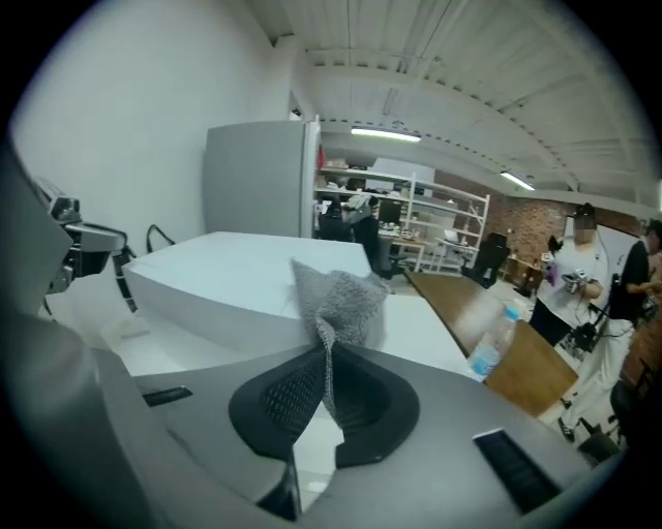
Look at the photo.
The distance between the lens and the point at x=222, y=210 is 69.1 cm.
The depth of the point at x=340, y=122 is 271.3 cm.
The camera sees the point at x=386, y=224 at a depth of 285.0 cm.
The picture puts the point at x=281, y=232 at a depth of 74.4 cm.
